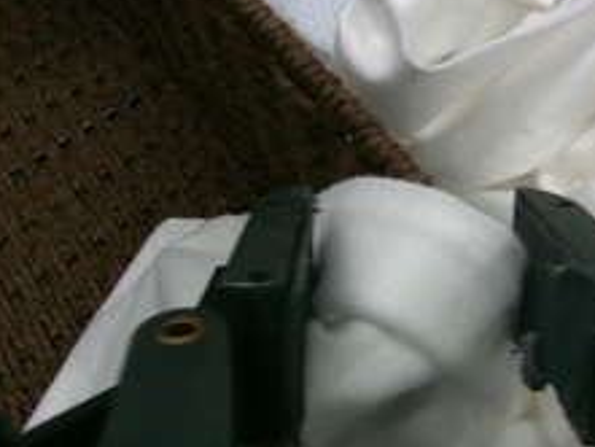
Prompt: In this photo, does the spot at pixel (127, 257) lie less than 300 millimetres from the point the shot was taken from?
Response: yes

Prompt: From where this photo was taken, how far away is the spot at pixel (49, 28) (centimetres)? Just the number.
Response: 31.9

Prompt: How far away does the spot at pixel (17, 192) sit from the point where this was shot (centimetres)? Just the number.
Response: 27.1

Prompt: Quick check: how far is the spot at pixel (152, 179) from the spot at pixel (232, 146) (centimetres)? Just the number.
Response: 3.8

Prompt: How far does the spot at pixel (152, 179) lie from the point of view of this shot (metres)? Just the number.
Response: 0.264

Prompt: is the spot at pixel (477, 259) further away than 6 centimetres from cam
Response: yes

